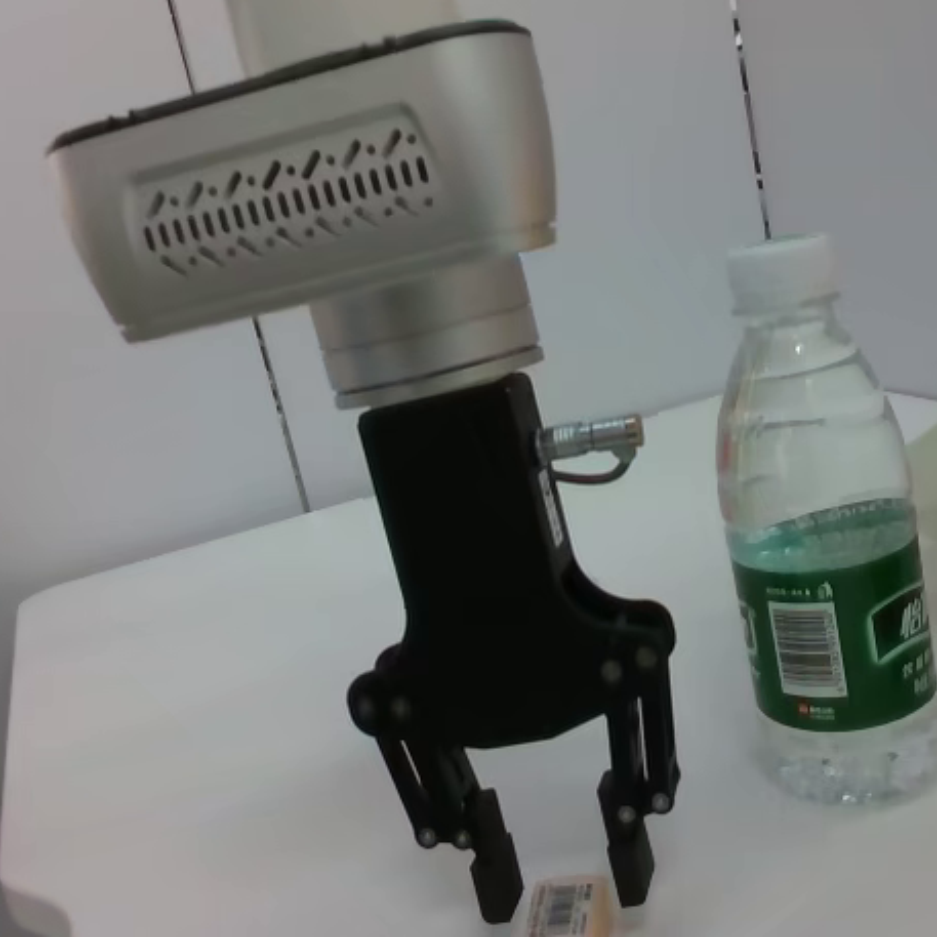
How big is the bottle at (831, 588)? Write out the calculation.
Physical span ~ 17.5 cm
Edges: (774, 243), (867, 799)
Apparent span = sqrt((867 - 774)**2 + (799 - 243)**2) = 564 px
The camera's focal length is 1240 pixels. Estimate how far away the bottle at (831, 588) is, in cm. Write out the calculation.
Distance from the camera = focal length * physical span / apparent span = 1240 * 17.5 / 564 = 38.5 cm
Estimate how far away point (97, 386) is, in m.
0.829
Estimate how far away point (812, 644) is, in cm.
37.9
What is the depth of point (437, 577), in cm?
30.9
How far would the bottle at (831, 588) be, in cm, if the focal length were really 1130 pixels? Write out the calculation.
Distance from the camera = focal length * physical span / apparent span = 1130 * 17.5 / 564 = 35.1 cm
